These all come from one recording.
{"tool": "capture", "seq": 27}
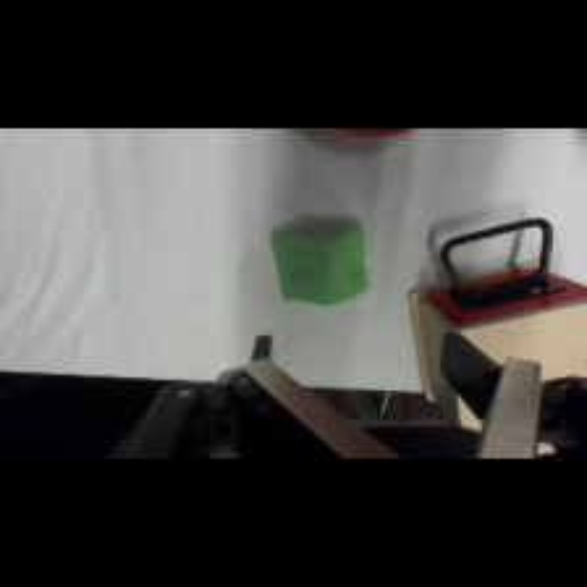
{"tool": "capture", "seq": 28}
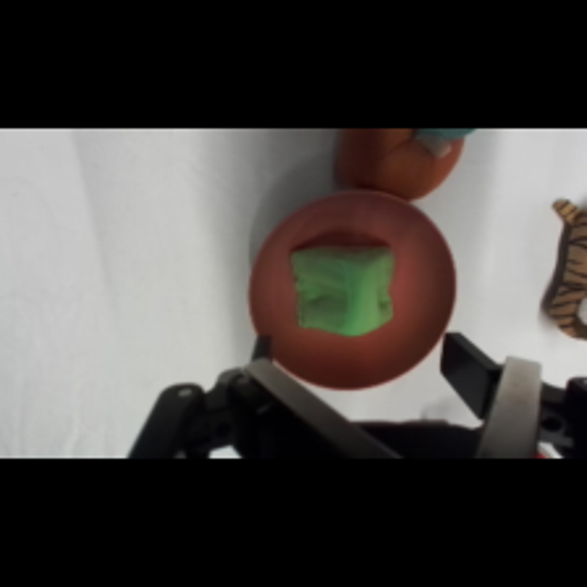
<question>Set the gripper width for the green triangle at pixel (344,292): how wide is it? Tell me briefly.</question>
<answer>For the green triangle at pixel (344,292), the width is 8.5 centimeters.</answer>
